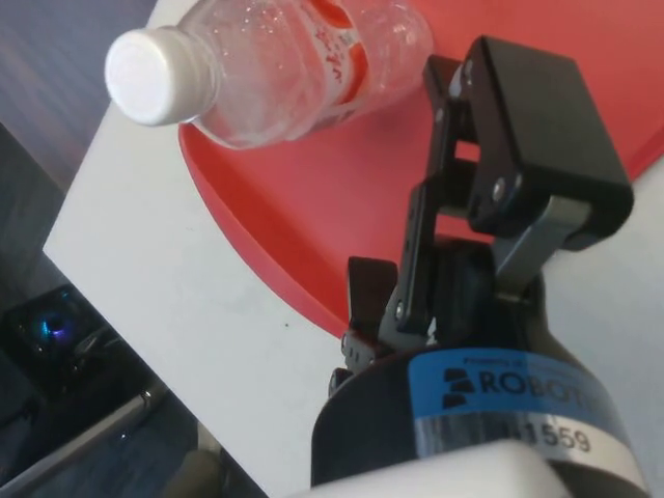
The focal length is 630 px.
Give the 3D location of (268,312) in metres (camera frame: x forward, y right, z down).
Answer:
(0.530, -0.056, 0.044)

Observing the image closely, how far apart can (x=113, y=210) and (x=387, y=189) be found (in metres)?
0.275

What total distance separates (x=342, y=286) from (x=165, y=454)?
1.670 metres

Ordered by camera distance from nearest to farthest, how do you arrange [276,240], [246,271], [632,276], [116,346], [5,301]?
[632,276] < [276,240] < [246,271] < [116,346] < [5,301]

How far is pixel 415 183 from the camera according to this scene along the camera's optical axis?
42.8cm

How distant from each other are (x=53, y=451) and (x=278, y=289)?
1.239 metres

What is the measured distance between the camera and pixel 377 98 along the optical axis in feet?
1.074

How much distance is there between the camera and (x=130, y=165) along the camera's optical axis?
55.0 cm

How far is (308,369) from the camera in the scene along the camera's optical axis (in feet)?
1.735

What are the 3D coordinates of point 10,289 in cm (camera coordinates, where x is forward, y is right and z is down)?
(210.8, -107.1, 9.7)

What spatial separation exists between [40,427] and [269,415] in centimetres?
99.2

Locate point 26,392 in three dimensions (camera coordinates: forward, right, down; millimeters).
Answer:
(1327, -642, 275)

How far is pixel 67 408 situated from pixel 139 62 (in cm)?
134.8

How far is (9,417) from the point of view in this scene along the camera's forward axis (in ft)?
4.381

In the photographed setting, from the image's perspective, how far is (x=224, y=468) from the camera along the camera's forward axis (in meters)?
1.784

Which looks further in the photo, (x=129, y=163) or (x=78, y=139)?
(x=78, y=139)

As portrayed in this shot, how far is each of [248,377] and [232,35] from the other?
38.2cm

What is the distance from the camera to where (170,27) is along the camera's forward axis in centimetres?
22.0

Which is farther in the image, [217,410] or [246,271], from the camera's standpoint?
[217,410]

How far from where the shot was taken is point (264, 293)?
1.722ft

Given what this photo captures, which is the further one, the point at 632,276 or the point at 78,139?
the point at 78,139

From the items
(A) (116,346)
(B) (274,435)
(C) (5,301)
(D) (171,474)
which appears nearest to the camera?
(B) (274,435)

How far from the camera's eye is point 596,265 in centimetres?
39.2
